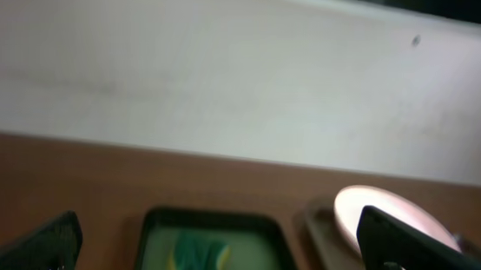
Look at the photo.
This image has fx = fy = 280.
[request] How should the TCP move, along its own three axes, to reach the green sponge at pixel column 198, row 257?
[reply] 1.1 in left, 8.5 in down, 6.2 in forward
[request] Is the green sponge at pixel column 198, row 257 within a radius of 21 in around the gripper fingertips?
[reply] yep
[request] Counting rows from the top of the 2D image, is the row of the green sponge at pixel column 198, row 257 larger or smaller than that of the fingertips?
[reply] larger
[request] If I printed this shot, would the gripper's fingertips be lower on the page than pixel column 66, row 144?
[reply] yep
